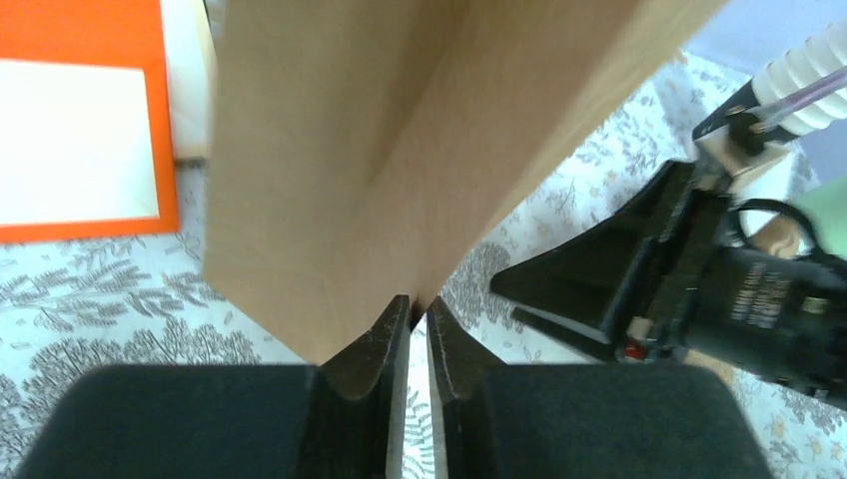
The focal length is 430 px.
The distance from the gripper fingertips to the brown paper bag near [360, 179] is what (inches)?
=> I estimate 2.0 inches.
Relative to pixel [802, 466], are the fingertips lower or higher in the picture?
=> The fingertips are higher in the picture.
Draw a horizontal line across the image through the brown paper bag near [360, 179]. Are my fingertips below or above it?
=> The fingertips appear below the brown paper bag near [360, 179] in the image.
